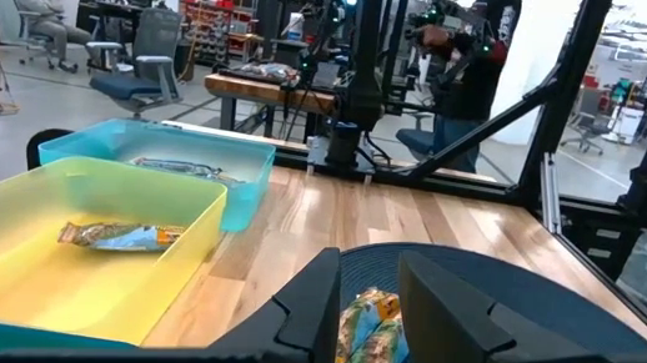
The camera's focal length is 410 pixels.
Query: Estimate depth: the spot at (55, 38). (in mm)
Result: 4790 mm
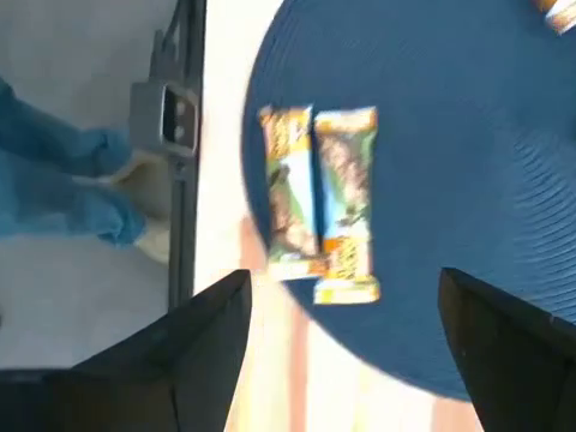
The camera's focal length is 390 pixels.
Query: Estimate depth: the spot at (41, 271). (in mm)
Result: 1311 mm
